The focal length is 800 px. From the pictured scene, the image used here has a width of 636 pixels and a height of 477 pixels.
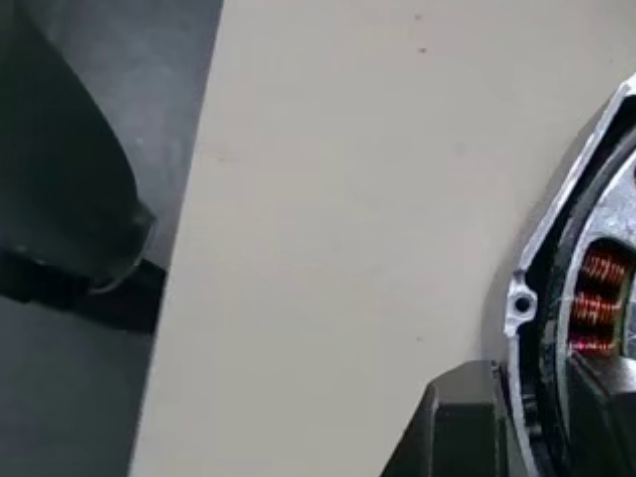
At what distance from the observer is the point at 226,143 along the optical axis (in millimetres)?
133

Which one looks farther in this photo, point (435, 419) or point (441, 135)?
point (441, 135)

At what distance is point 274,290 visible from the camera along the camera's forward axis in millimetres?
130

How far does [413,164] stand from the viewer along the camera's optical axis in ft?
0.45

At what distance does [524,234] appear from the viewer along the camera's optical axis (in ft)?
0.45

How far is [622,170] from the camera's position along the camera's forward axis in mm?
121

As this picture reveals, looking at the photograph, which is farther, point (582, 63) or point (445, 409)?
point (582, 63)

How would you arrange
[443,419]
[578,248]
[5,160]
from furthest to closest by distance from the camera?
[5,160], [578,248], [443,419]

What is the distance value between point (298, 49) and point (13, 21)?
0.21m

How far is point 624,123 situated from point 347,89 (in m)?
0.05

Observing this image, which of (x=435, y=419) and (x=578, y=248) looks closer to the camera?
(x=435, y=419)

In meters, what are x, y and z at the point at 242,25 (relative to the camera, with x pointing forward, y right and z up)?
(0.137, -0.012, 0.035)

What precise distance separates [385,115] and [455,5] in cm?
2.5

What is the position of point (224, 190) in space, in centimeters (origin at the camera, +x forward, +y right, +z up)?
(13.2, -1.5, 0.7)

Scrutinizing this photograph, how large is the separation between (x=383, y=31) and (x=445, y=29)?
0.45 inches

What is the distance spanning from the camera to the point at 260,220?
132 mm

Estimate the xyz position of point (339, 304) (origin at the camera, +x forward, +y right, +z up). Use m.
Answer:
(0.131, 0.004, -0.011)

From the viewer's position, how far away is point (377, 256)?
0.13 metres

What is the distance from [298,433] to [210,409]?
1.4cm

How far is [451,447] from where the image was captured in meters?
0.07

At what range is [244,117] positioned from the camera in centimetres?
13.4

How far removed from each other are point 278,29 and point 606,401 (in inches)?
3.39

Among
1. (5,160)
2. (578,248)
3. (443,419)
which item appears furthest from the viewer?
(5,160)
